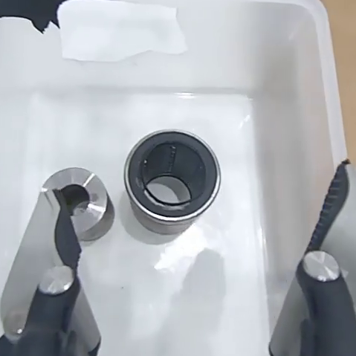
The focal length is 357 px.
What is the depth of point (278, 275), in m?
0.248
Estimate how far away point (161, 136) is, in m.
0.196
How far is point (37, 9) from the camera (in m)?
0.191
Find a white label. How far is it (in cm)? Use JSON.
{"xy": [124, 30], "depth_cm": 21.1}
